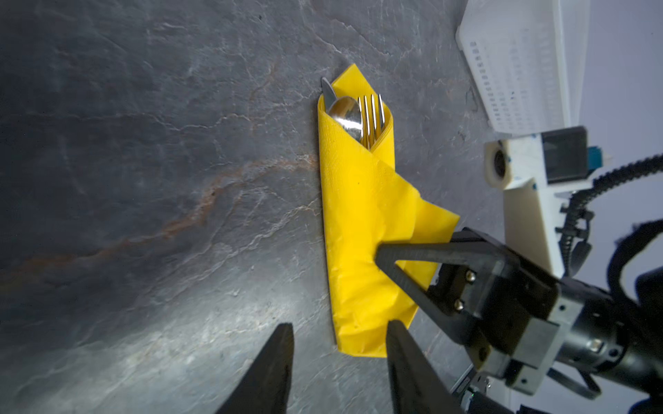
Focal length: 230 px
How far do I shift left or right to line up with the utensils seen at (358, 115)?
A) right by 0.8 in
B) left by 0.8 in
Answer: A
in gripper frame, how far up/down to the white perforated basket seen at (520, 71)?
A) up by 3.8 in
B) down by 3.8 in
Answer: A
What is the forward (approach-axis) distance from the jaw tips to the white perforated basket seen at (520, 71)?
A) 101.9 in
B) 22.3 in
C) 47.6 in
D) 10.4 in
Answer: D
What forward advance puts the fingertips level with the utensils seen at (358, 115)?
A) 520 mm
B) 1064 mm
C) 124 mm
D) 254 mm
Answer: C
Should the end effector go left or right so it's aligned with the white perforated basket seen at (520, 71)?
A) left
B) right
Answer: B
